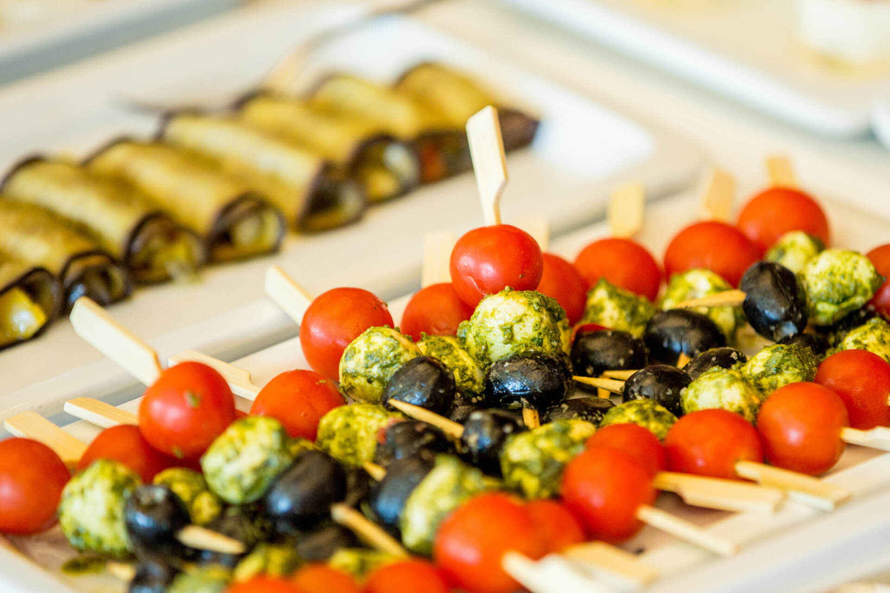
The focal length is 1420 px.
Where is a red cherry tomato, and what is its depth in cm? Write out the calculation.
Location: (186, 410)
Edges: (150, 444), (221, 375)
Span in the image = sqrt((221 - 150)^2 + (444 - 375)^2) = 99 px
Physical span ≈ 2.4 cm
Distance = focal length * physical span / span in the image = 1420 * 2.4 / 99 = 34.4 cm
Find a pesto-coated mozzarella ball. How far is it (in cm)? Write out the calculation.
Location: (514, 327)
Edges: (457, 333), (567, 320)
Span in the image = sqrt((567 - 457)^2 + (333 - 320)^2) = 111 px
Physical span ≈ 2.8 cm
Distance = focal length * physical span / span in the image = 1420 * 2.8 / 111 = 35.8 cm
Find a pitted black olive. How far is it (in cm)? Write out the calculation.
Location: (527, 381)
Edges: (485, 386), (570, 377)
Span in the image = sqrt((570 - 485)^2 + (386 - 377)^2) = 85 px
Physical span ≈ 2.1 cm
Distance = focal length * physical span / span in the image = 1420 * 2.1 / 85 = 35.1 cm
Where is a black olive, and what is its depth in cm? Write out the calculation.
Location: (305, 492)
Edges: (273, 523), (335, 461)
Span in the image = sqrt((335 - 273)^2 + (523 - 461)^2) = 88 px
Physical span ≈ 2.0 cm
Distance = focal length * physical span / span in the image = 1420 * 2.0 / 88 = 32.3 cm
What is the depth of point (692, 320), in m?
0.386
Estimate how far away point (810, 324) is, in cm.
39.3
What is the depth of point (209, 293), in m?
0.493
